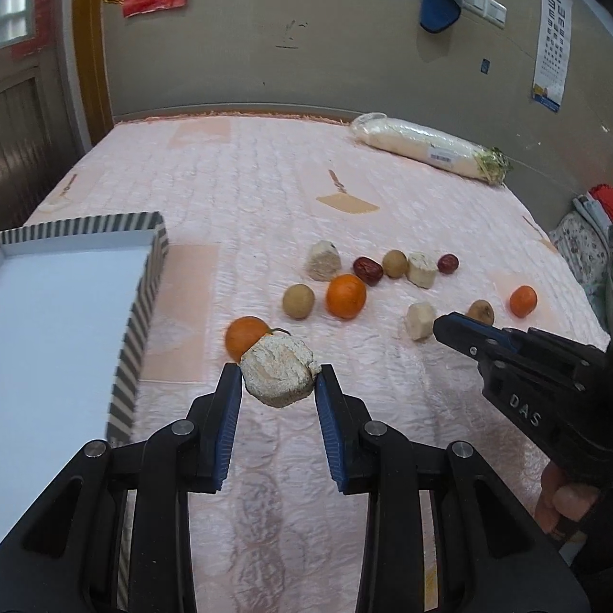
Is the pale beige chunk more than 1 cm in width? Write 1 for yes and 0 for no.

1

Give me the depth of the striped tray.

15.8 cm

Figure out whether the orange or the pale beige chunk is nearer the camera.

the pale beige chunk

